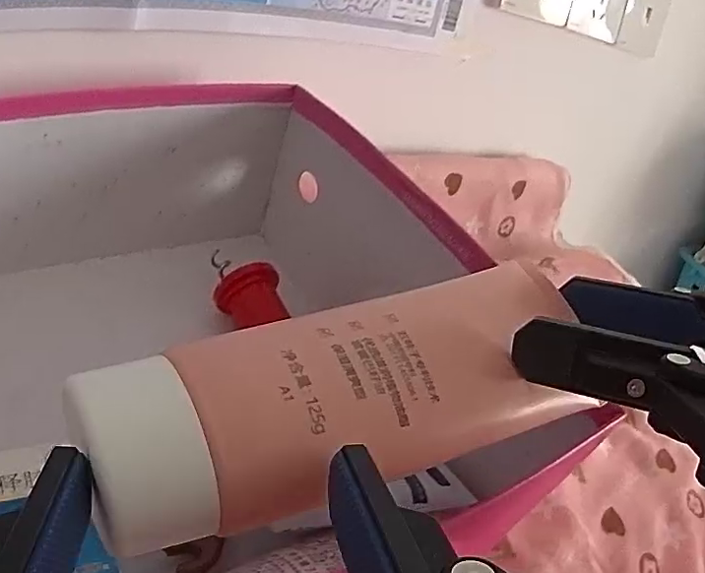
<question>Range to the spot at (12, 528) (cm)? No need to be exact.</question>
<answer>Roughly 8 cm from the viewpoint.</answer>
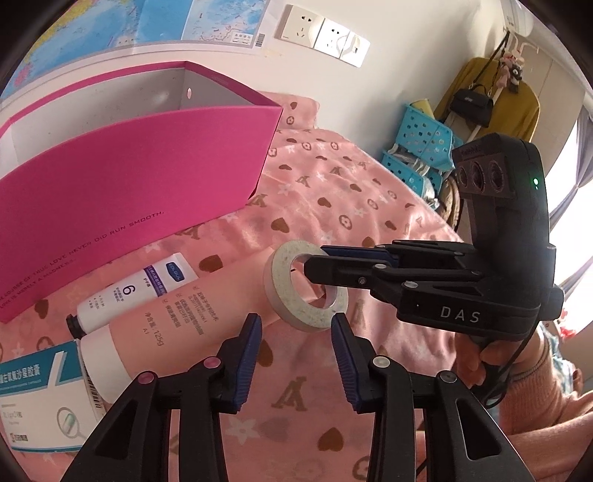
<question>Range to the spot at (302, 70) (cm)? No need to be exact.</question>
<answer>Roughly 36 cm from the viewpoint.</answer>
